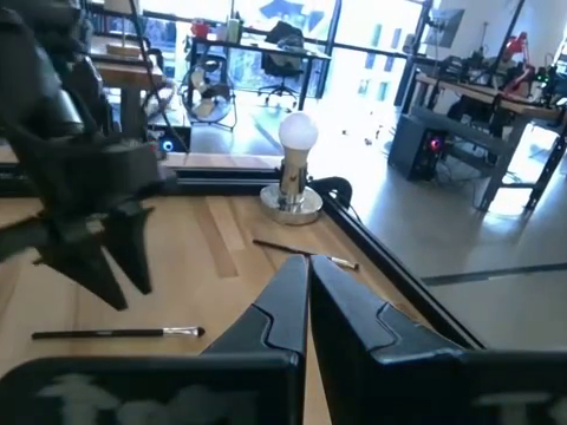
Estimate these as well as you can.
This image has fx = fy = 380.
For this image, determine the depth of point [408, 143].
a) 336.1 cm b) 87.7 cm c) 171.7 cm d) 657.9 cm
a
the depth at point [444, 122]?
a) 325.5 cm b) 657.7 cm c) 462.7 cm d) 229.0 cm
a
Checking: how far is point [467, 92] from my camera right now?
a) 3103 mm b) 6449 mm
a
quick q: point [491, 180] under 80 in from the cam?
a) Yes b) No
b
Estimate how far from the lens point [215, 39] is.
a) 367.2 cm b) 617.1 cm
a
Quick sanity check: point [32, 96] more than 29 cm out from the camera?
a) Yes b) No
b
